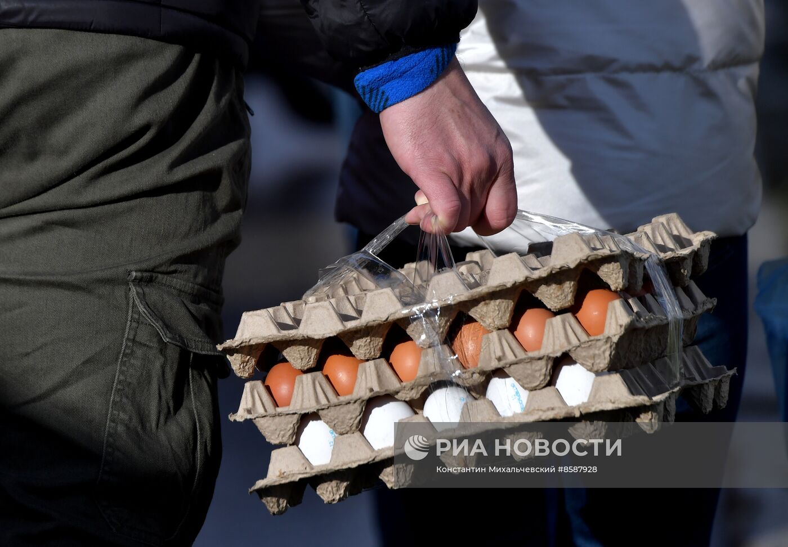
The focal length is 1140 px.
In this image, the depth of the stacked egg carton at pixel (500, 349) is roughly 84.8 centimeters.
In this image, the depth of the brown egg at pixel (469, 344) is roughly 87.3 centimeters.
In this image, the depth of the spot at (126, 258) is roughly 88.4 centimeters.
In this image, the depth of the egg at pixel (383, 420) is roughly 86.5 centimeters.
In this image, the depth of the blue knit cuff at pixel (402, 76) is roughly 87.0 centimeters.
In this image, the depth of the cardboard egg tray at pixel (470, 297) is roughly 83.8 centimeters.
